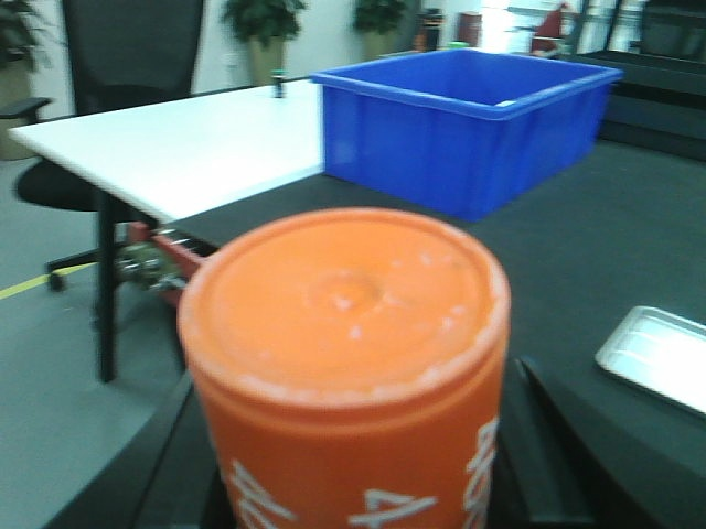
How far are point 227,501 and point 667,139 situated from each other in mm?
1299

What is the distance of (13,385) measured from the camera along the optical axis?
5.139 feet

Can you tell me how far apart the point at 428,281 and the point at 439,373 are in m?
0.019

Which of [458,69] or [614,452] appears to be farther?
[458,69]

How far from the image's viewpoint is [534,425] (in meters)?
0.104

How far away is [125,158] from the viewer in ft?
3.678

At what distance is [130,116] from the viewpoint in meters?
1.402

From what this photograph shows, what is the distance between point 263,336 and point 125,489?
1.22 inches

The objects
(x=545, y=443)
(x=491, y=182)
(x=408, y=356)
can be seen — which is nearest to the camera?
(x=408, y=356)

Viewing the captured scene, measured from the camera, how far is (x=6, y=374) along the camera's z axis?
160.1 centimetres

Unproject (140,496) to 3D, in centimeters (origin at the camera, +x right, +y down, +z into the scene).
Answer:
(-3.0, 3.5, 7.7)

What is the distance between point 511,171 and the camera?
0.844 meters

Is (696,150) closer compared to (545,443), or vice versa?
(545,443)

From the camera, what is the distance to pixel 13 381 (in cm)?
157.5

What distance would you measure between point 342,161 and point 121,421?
1006 millimetres

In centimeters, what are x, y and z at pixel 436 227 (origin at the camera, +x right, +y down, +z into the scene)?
(1.5, -0.3, 10.0)

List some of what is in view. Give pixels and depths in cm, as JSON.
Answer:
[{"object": "silver tray", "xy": [662, 354], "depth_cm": 55.7}, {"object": "white desk", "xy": [166, 143], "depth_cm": 121.8}, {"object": "conveyor", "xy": [618, 241], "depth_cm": 78.5}, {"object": "blue bin", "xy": [463, 143], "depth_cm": 77.2}, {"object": "orange capacitor", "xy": [346, 365], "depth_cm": 6.8}]

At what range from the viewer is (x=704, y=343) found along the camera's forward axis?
0.574 metres
